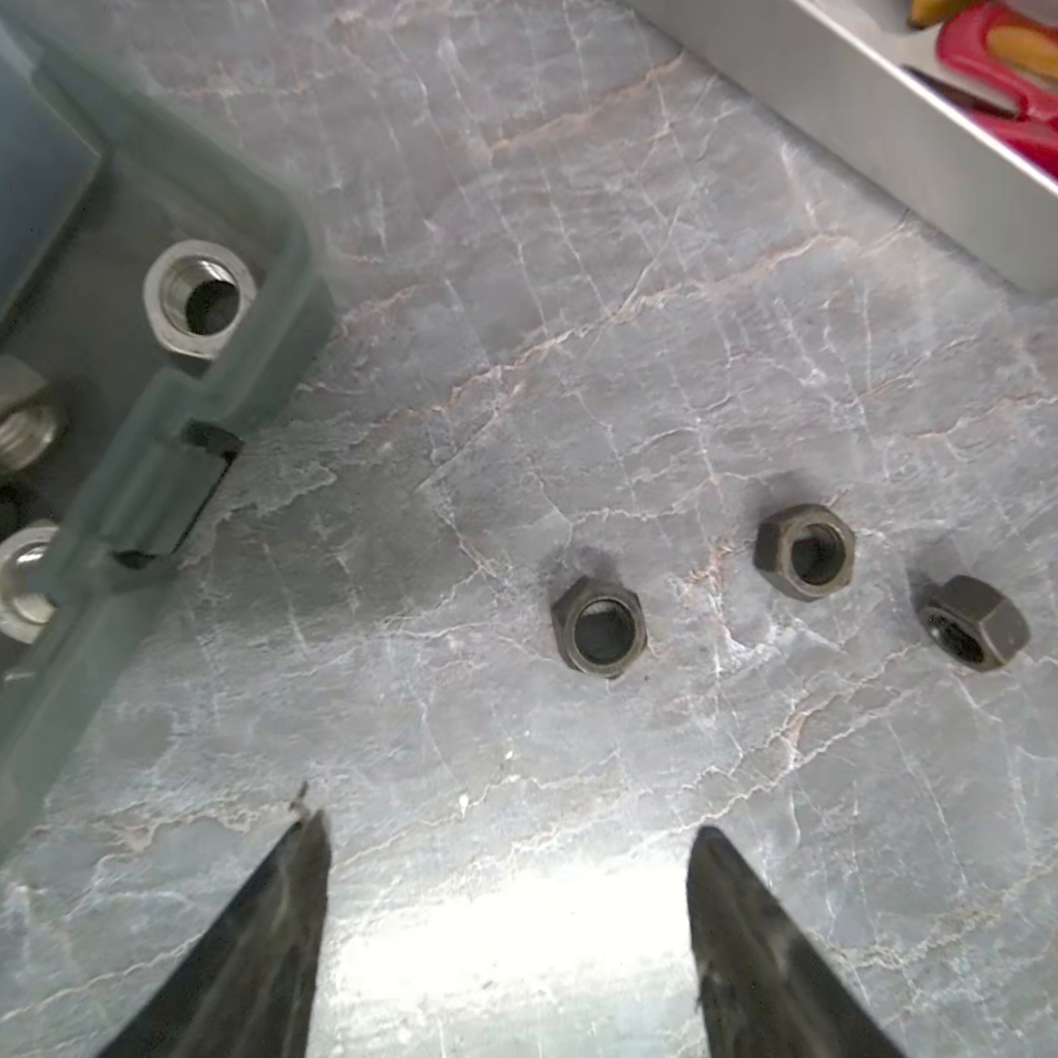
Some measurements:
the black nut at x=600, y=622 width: 0.02 m.
